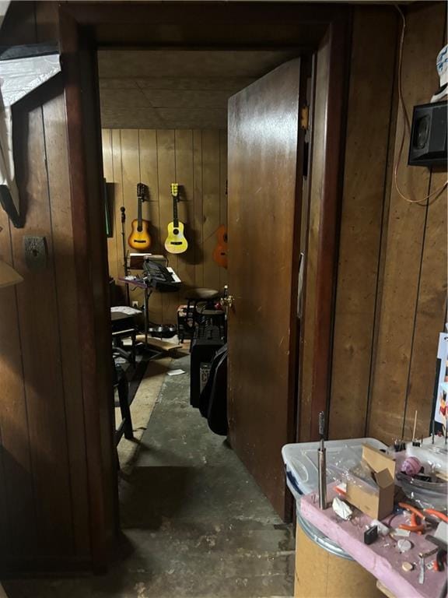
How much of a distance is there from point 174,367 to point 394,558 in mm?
3117

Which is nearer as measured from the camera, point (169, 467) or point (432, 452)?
point (432, 452)

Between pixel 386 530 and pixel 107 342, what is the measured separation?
3.95ft

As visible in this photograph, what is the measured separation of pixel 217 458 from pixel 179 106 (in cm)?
278

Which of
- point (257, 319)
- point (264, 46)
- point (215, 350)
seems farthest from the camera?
point (215, 350)

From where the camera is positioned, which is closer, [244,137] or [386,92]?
[386,92]

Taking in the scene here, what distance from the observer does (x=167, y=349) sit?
4.14 metres

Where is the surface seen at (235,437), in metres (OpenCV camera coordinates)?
(0.07, 0.86, 2.45)

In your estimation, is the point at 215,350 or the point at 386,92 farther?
the point at 215,350

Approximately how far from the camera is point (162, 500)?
2.08 m

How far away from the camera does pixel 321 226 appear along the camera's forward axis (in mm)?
1424

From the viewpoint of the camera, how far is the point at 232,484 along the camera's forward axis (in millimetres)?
2195

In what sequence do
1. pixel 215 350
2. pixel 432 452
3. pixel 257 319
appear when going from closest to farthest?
pixel 432 452 < pixel 257 319 < pixel 215 350

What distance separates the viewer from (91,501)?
159 cm

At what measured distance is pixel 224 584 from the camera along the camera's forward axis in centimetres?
159

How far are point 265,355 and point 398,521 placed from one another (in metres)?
1.03

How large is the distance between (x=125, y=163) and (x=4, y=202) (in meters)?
3.57

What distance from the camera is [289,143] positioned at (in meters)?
1.62

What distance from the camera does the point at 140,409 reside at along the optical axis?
120 inches

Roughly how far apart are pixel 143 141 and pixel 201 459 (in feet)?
11.9

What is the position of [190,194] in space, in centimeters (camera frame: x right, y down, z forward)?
(-40, -125, 469)

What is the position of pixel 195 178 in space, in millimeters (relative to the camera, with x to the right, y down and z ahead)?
(-337, -1425, 4664)

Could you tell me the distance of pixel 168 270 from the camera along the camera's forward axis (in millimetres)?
4293
